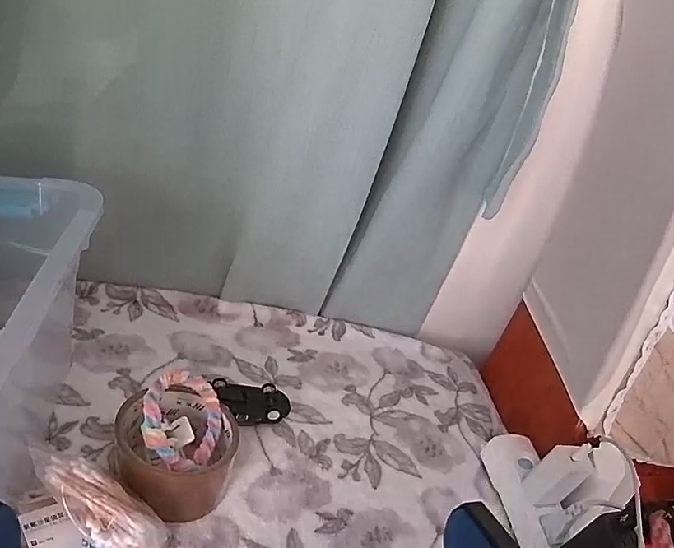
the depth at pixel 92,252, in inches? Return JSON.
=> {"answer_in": 17.7}
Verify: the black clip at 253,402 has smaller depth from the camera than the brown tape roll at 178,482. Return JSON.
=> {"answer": false}
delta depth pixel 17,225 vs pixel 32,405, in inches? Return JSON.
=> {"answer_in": 2.5}
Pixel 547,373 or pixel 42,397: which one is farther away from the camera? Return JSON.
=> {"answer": "pixel 547,373"}
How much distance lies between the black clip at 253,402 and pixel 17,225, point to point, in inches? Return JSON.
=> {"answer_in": 9.3}
